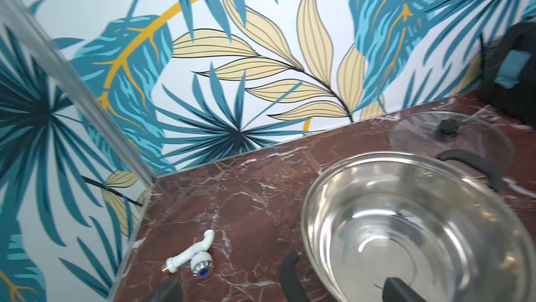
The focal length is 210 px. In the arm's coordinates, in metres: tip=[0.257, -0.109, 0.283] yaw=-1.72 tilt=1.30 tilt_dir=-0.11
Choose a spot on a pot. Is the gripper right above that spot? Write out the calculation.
Pot: at (418, 240)
Spot straight below the gripper: below the picture
Error right in the picture ≈ 0.204 m
Error up in the picture ≈ 0.153 m
Picture right, in the arm's axes = (cos(yaw), sin(yaw)) = (cos(-1.72), sin(-1.72)) = (-0.149, -0.989)
Picture up, in the arm's axes = (-sin(yaw), cos(yaw)) = (0.989, -0.149)
Move = error right × picture right + error up × picture up = 0.204 × (-0.149, -0.989) + 0.153 × (0.989, -0.149) = (0.121, -0.225) m
Goal = tip + move = (0.257, -0.109) + (0.121, -0.225) = (0.378, -0.334) m
Length of the move = √(0.121² + (-0.225)²) = 0.255 m
Lined up (within 0.02 m)? 0.255 ≥ 0.02, so no
